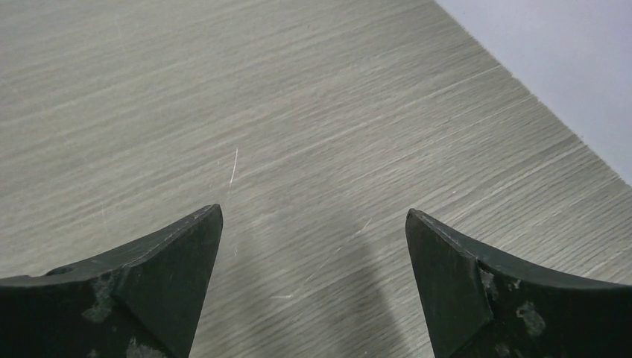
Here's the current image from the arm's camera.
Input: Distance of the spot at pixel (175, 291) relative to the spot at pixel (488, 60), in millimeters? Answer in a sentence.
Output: A string stretched from the spot at pixel (488, 60) to the spot at pixel (175, 291) would measure 300 mm.
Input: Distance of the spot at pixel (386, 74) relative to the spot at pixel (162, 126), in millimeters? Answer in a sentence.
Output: A string stretched from the spot at pixel (162, 126) to the spot at pixel (386, 74) would measure 186 mm.
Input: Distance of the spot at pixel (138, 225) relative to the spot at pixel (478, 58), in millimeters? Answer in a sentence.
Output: A string stretched from the spot at pixel (478, 58) to the spot at pixel (138, 225) would measure 301 mm.
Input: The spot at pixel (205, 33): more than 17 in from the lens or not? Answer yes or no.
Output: No.
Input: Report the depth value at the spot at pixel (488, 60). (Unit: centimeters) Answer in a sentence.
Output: The spot at pixel (488, 60) sits 28.1 cm from the camera.
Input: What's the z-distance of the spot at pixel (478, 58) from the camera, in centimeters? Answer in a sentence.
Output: Looking through the camera, the spot at pixel (478, 58) is about 28.2 cm away.
